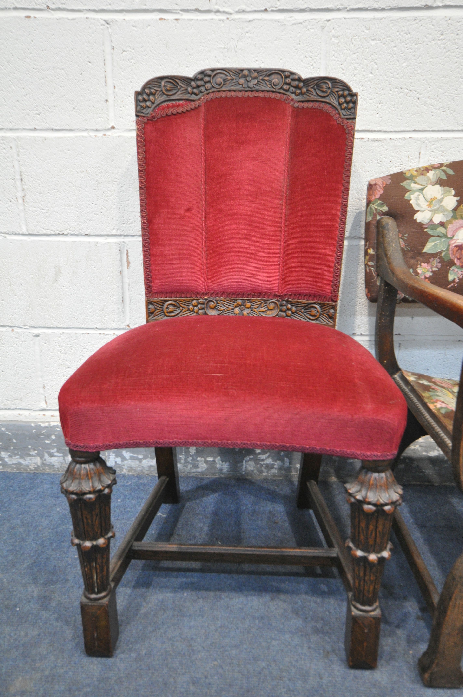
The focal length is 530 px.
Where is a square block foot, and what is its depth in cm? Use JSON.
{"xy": [362, 636], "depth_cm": 84.7}
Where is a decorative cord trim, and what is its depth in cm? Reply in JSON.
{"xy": [226, 443], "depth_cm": 75.6}
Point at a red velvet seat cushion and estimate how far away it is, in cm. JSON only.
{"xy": [235, 391], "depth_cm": 73.9}
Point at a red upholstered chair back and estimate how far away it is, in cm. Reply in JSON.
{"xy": [244, 190], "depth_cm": 100.6}
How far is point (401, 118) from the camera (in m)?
1.17
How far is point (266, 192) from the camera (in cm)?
100.6
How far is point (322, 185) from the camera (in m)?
0.98
